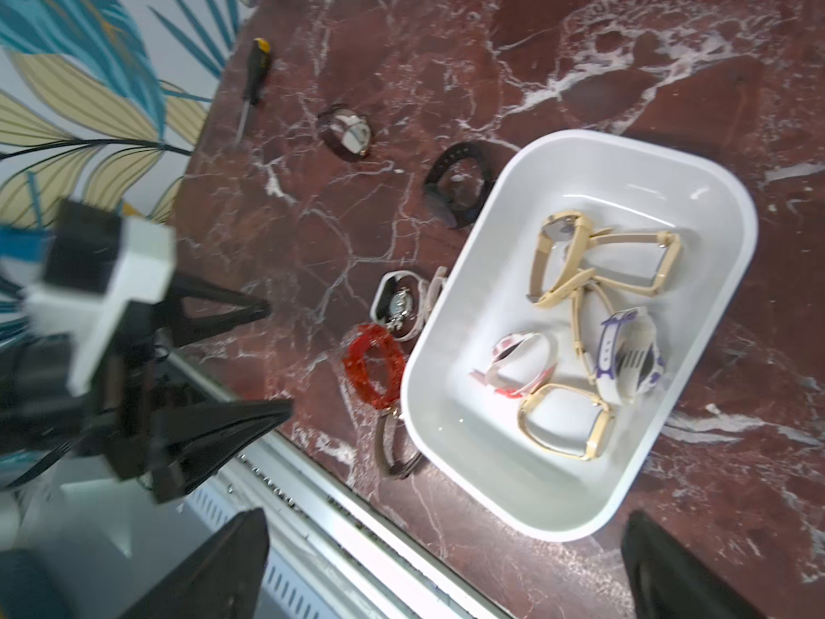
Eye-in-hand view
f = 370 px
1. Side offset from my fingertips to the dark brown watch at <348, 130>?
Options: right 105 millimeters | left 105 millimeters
left 105 millimeters
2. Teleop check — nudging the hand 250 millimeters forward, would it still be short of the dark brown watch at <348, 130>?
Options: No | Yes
Yes
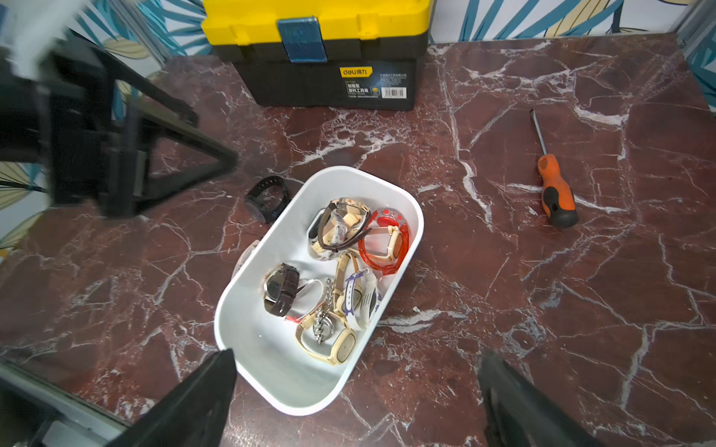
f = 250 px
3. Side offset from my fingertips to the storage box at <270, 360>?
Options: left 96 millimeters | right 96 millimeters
left 96 millimeters
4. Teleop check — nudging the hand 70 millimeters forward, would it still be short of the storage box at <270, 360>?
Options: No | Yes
Yes
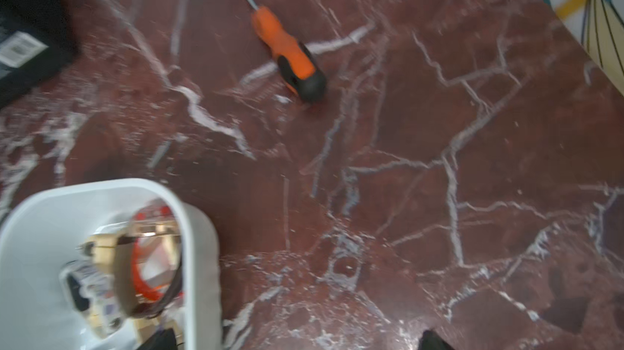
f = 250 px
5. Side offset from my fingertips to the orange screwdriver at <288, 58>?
Left 5 millimeters
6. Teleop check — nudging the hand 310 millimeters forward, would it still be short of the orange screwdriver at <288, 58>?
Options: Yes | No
No
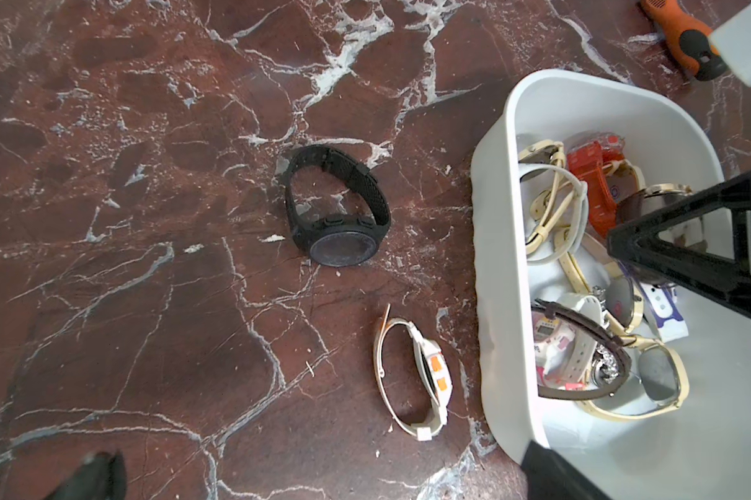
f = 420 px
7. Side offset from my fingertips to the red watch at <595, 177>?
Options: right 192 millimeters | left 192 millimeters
right 192 millimeters
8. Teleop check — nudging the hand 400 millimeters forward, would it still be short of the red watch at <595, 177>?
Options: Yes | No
No
